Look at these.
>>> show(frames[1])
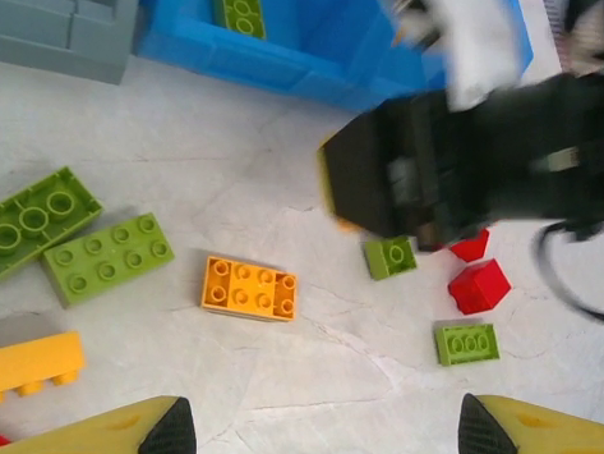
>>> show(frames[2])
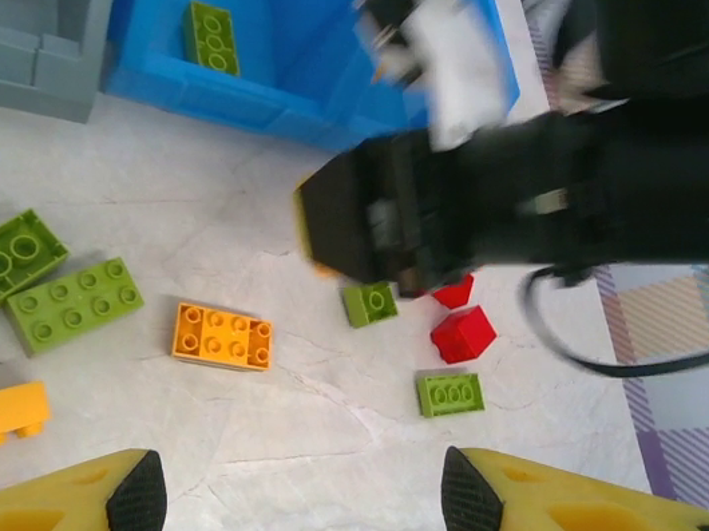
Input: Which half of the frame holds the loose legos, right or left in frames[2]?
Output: Left.
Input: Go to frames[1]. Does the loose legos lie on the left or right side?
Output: Left.
